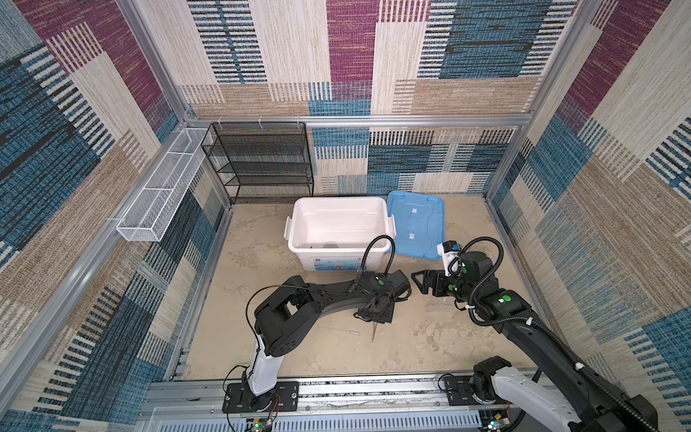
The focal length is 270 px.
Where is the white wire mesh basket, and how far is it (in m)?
(149, 218), 0.715 m
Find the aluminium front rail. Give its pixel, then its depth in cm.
(418, 395), 75.6 cm
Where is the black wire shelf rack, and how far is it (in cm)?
(252, 161), 112.2 cm
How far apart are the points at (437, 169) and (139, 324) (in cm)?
116.6
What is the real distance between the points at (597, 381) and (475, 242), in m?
0.342
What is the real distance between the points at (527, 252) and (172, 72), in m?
1.366
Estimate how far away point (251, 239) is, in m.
1.097
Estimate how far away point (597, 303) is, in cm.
74.1
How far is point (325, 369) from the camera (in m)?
0.785
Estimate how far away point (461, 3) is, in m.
0.731
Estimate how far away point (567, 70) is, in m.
0.836
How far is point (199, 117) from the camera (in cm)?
95.1
